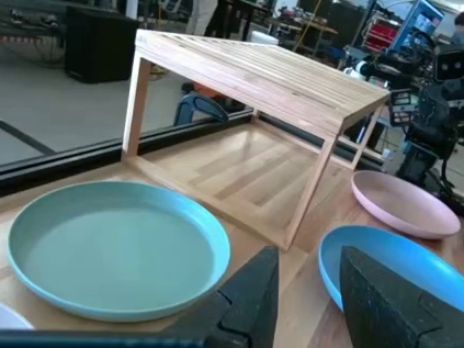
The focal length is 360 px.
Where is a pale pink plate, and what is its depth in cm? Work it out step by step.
Pixel: (404, 206)
Endpoints: (353, 181), (456, 232)
Span in the image = sqrt((456 - 353)**2 + (232 - 181)**2) = 115 px
Real span ~ 19.0 cm
Depth = focal length * real span / span in the image = 360 * 19.0 / 115 = 59.5 cm
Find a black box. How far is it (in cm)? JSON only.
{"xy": [99, 53], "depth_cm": 304.1}
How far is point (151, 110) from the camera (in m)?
2.95
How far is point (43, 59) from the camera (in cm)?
329.5
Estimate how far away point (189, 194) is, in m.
0.45
